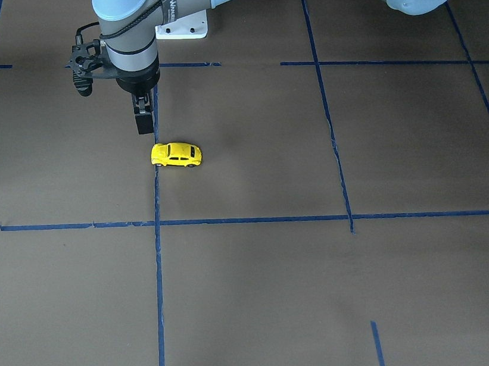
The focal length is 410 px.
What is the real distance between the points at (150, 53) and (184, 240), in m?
0.380
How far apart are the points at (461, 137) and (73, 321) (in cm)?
93.5
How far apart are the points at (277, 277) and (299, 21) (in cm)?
66.7
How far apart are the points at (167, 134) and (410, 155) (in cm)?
54.6
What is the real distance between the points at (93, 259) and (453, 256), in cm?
72.1
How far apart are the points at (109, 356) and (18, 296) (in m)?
0.203
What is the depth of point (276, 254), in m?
0.818
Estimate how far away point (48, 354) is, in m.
0.729
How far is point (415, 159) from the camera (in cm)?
91.7
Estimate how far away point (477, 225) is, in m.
0.862
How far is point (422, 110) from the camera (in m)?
0.973
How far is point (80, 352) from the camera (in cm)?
72.8
